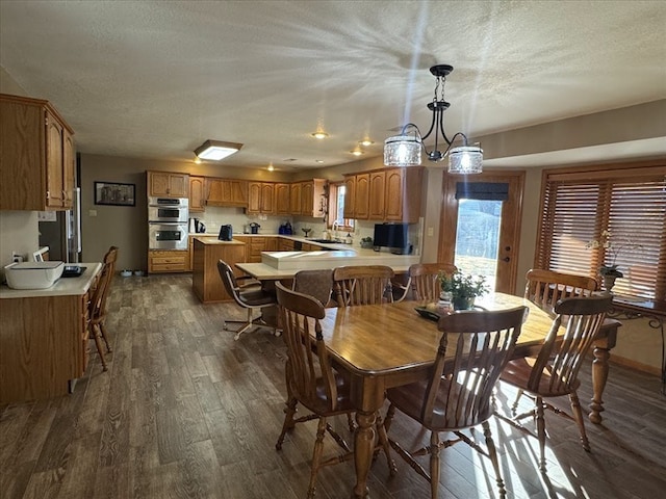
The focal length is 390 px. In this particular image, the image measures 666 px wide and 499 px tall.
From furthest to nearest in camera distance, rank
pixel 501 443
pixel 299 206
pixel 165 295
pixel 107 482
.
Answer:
1. pixel 299 206
2. pixel 165 295
3. pixel 501 443
4. pixel 107 482

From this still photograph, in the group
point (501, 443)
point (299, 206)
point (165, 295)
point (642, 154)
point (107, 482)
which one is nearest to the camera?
point (107, 482)

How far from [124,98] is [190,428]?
9.31ft

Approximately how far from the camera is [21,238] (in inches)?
129

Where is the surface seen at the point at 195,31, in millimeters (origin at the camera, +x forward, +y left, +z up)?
(2111, 749, 1184)

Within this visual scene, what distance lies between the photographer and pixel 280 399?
2.92 m

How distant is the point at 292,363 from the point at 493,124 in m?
3.21

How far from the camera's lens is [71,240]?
5723mm

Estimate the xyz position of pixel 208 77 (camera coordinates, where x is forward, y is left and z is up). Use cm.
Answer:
(283, 91, 125)

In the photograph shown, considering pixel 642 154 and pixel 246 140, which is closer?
pixel 642 154

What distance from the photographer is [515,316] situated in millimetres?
1744

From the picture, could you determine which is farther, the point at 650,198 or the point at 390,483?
the point at 650,198

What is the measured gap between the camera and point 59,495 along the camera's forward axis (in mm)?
1881

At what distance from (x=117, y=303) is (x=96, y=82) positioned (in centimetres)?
343

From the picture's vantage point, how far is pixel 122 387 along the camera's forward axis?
9.94ft

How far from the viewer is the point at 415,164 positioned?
2592 mm

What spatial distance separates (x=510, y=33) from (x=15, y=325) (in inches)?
142

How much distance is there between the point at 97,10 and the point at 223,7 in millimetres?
652

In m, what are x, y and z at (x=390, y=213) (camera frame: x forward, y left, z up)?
(5.48, -0.81, 0.51)

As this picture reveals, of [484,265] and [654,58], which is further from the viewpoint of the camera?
[484,265]

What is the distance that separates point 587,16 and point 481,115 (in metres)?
1.84

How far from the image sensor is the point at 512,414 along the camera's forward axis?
2836 millimetres

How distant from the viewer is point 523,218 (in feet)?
15.7
